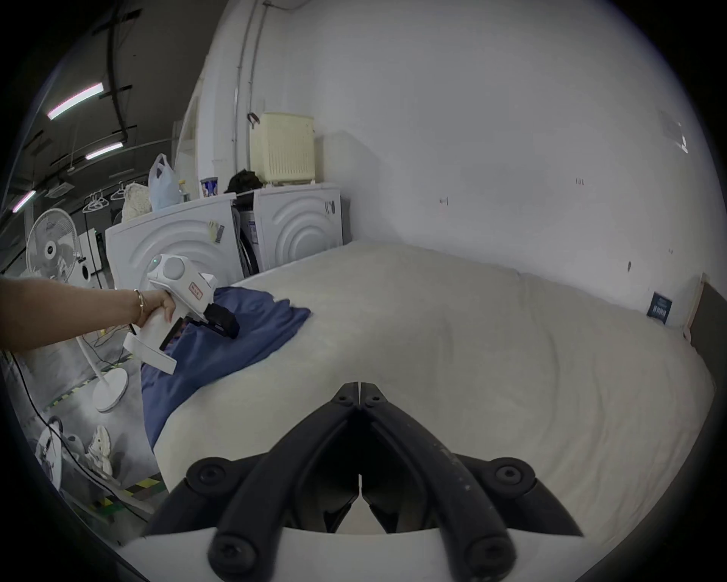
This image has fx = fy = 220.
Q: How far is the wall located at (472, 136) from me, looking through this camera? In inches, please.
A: Around 29in
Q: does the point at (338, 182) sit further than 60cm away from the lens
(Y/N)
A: Y
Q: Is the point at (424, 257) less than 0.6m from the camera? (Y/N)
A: N
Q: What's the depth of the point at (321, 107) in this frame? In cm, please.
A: Around 119cm
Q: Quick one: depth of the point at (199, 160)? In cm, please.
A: Around 149cm
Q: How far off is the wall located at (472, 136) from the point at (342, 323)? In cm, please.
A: Around 99cm
